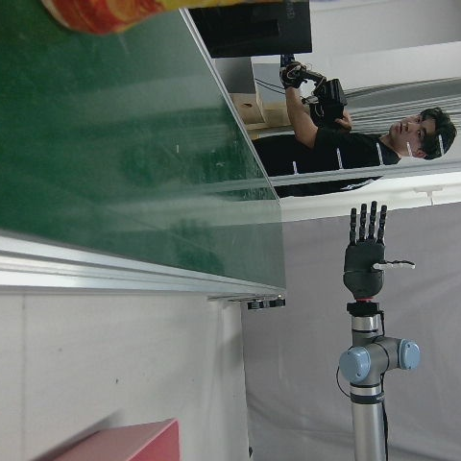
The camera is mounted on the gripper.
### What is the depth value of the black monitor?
109.2 centimetres.

